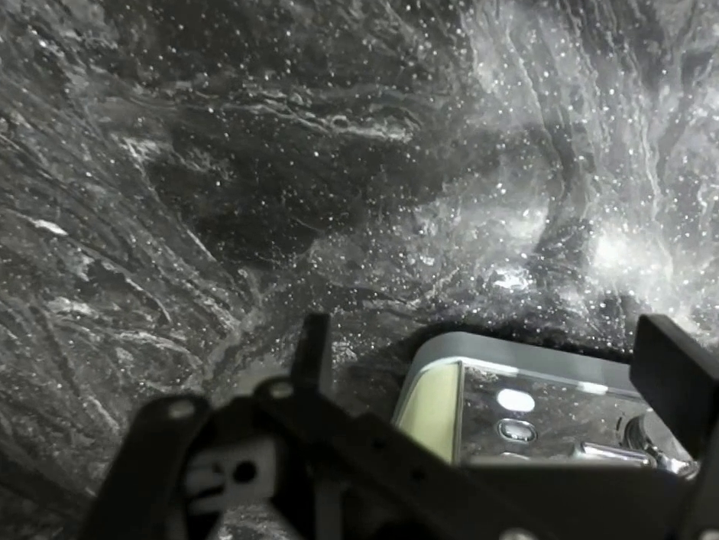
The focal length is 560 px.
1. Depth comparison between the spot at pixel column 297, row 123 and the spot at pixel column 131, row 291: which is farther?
spot at pixel column 131, row 291
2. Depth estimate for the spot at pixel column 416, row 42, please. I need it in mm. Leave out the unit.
216
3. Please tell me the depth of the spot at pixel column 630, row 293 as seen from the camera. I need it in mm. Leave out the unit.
265
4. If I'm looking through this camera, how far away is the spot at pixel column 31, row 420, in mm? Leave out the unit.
418
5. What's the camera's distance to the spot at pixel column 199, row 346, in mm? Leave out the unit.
339
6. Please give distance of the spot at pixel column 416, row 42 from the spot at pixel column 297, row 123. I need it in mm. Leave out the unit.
61
